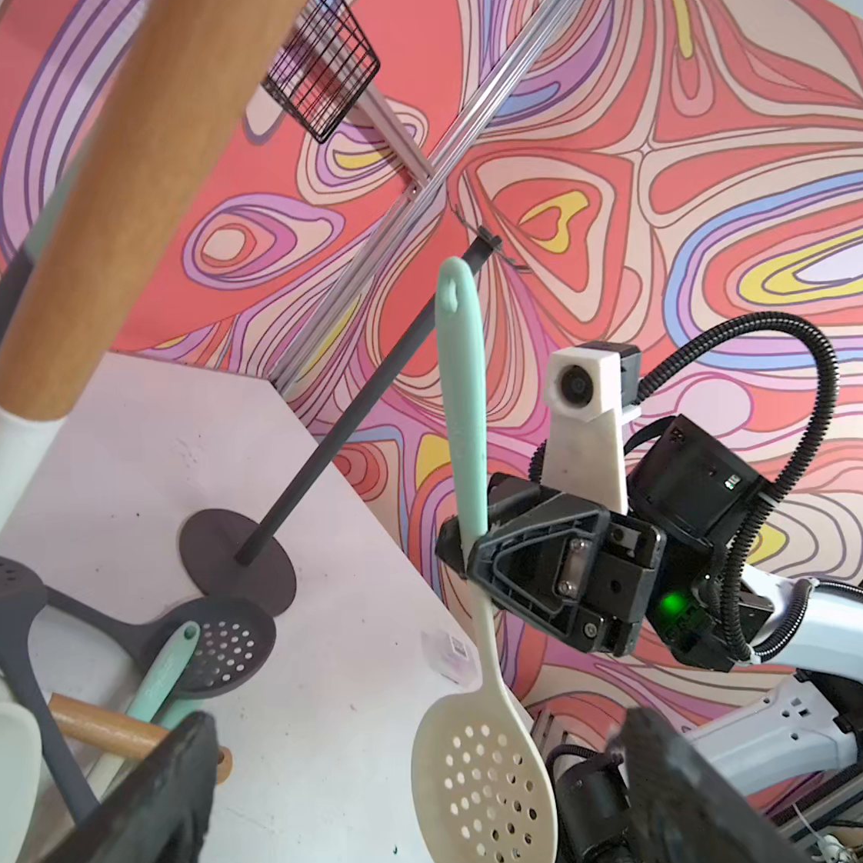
[request] The teal handle at [458, 307]: lateral and vertical shift needed to align the TCP? Roughly is fine. Answer in a sentence.
[reply] Move 1cm to the right and 5cm up to align with the teal handle at [458, 307].
[request] How far is the wooden handle at [196, 63] from the fingertips, broken down into sideways, up-down and forward-back? Roughly is fine. Answer in a sentence.
[reply] Head 4cm to the left, 10cm up and 4cm forward.
[request] How far ahead of the fingertips, along the gripper's axis, is the teal handle at [458, 307]? Roughly is fine. Tell me briefly.
[reply] 13cm in the pointing direction.
